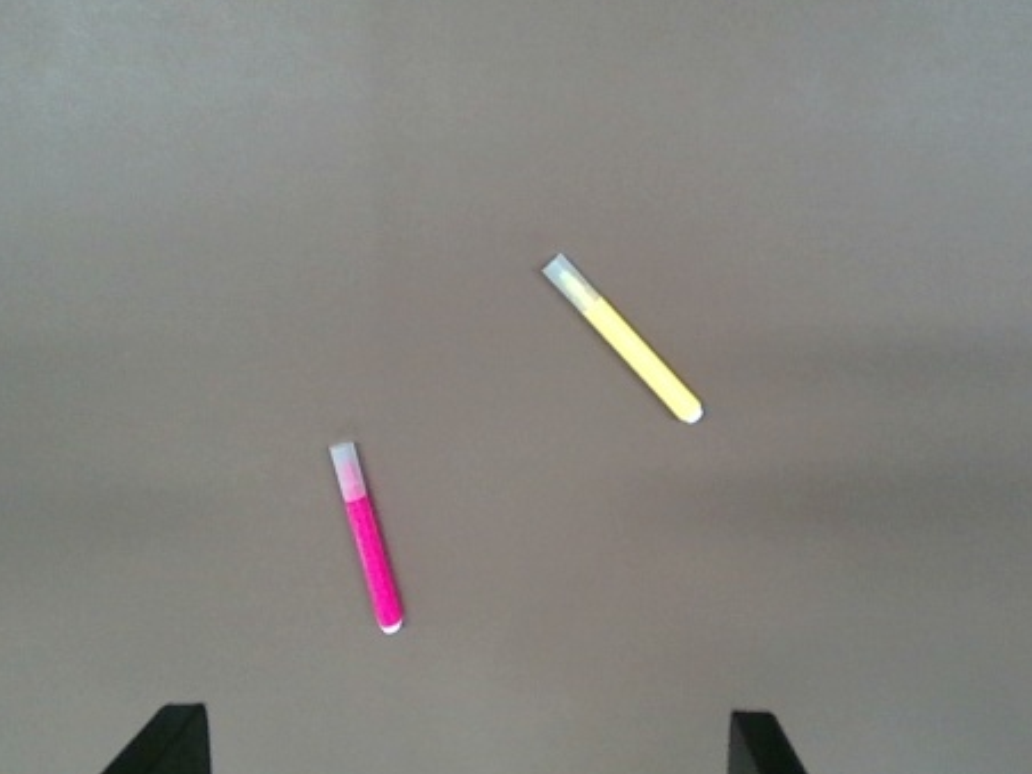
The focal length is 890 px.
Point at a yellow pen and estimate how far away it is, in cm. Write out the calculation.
Position in the image: (567, 279)
Endpoints: (551, 261), (698, 420)
Size in the image = sqrt((698 - 551)^2 + (420 - 261)^2) = 217 px
True size ≈ 13.3 cm
Distance = focal length * true size / size in the image = 890 * 13.3 / 217 = 54.5 cm
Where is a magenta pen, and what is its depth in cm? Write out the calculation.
Position in the image: (343, 453)
Endpoints: (340, 443), (394, 631)
Size in the image = sqrt((394 - 340)^2 + (631 - 443)^2) = 196 px
True size ≈ 13.4 cm
Distance = focal length * true size / size in the image = 890 * 13.4 / 196 = 60.8 cm
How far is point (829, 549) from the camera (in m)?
0.58
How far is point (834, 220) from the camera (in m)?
0.52
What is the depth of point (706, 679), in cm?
60.6
